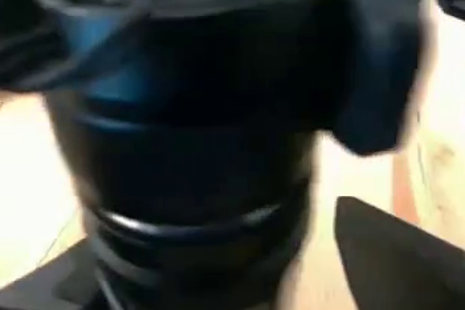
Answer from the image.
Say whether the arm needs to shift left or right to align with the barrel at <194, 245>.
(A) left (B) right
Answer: A
